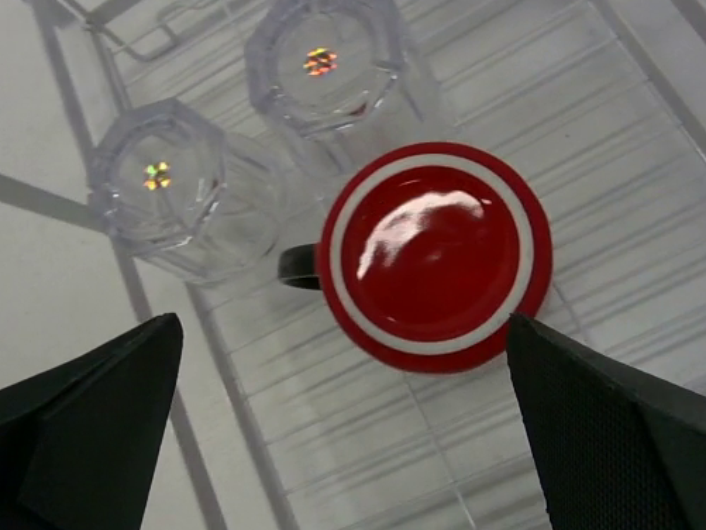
### How far into the scene is point column 61, row 51, counting from the camera in cm?
29.4 centimeters

### I need to know if the red mug at column 433, row 257 is closer than 35 centimeters to the camera. (yes/no)
yes

### Let me know the depth of point column 581, row 384. In cm, please.
10.3 centimeters

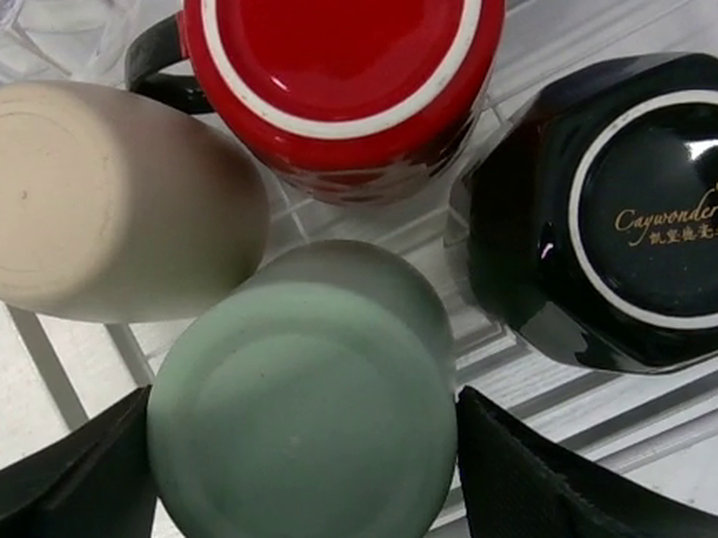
### How far into the scene is the beige tumbler at column 92, row 199, counting from the camera in cm?
15.1 centimeters

### I need to know if point column 707, row 84 is closer than 7.8 centimeters to the camera. (yes/no)
no

### Let me know the depth of the black mug at column 645, row 212. In cm, please.
13.4 centimeters

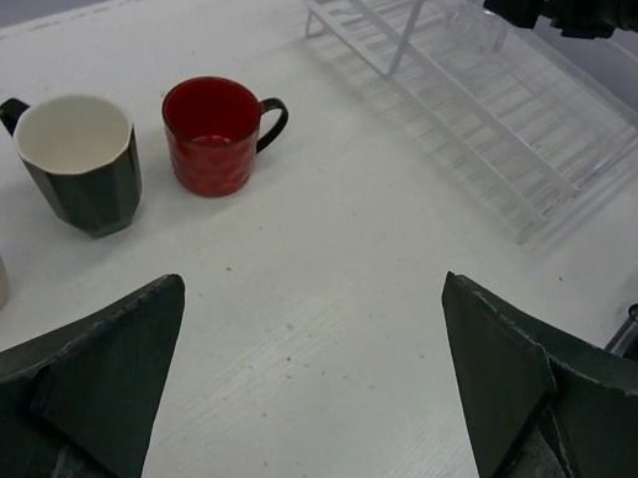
### How far into the scene is the black mug at column 75, row 160, counting from the camera in cm?
36.7 centimeters

### I need to know if the rack at column 525, row 110 is closer than 40 centimeters to the camera. (yes/no)
no

### Let me know the depth of point column 485, row 228. In cm, please.
53.6 centimeters

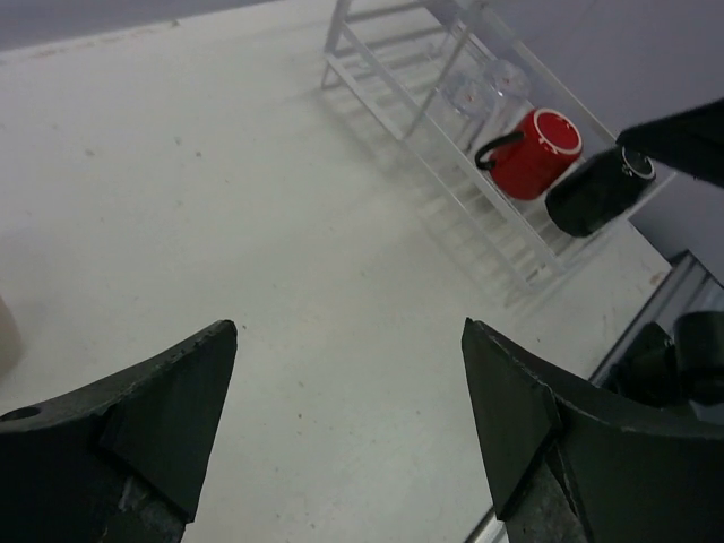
### How far into the scene is point column 315, row 284, counting from the camera in cm?
48.1 centimeters

### I need to know if point column 120, row 428 is closer than 3.7 centimeters to the camera. (yes/no)
no

### Let me know the depth of point column 416, row 115. In cm, please.
49.4 centimeters

